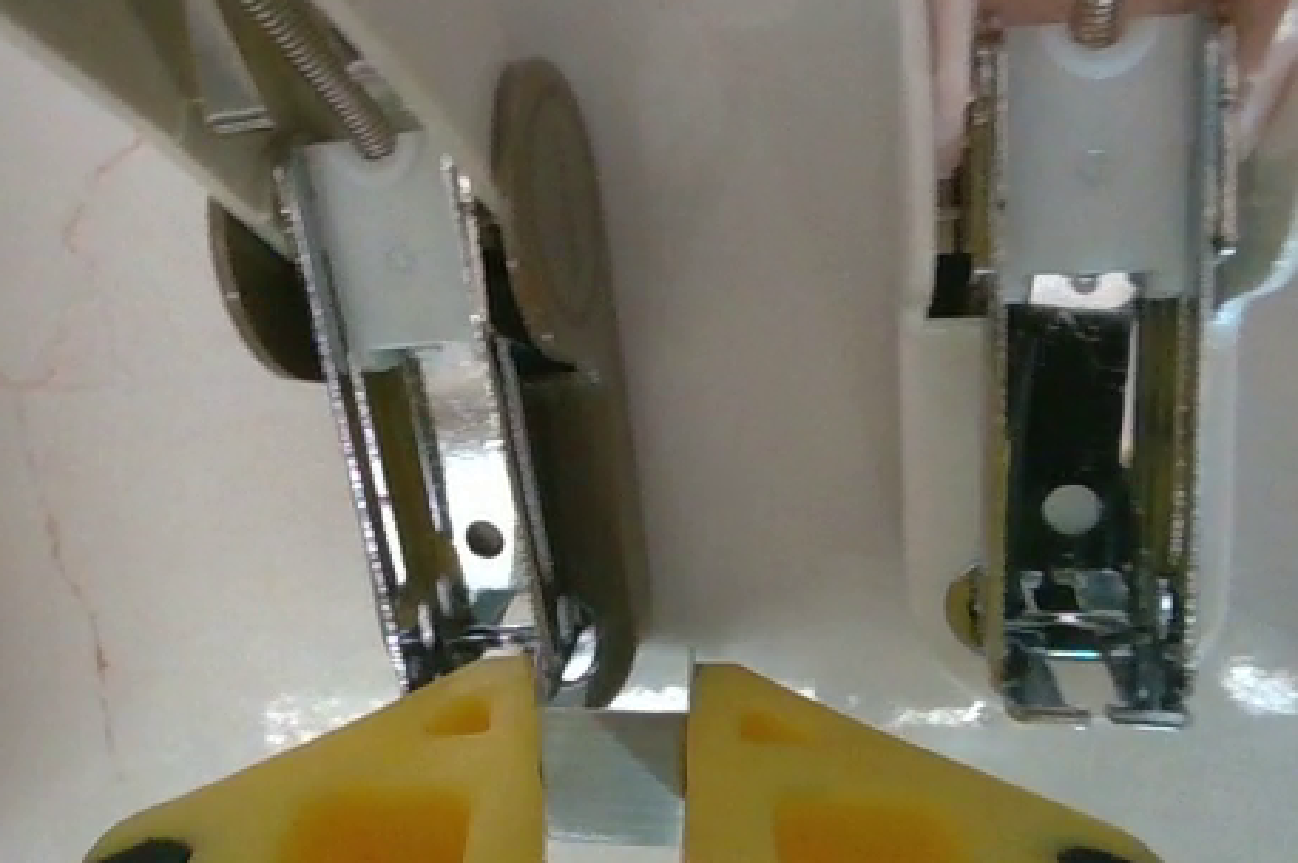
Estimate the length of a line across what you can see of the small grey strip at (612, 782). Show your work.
Physical size: about 1.2 cm
Edge pixels: (611, 843), (615, 709)
Apparent size = sqrt((615 - 611)^2 + (843 - 709)^2) = 134 px
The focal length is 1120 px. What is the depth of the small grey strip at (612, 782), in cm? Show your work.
Depth = focal length * physical size / apparent size = 1120 * 1.2 / 134 = 10.0 cm
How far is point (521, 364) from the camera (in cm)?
9.3
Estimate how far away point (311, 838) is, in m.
0.069
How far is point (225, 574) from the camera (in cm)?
12.5
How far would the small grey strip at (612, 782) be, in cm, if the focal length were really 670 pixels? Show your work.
Depth = focal length * physical size / apparent size = 670 * 1.2 / 134 = 6.0 cm
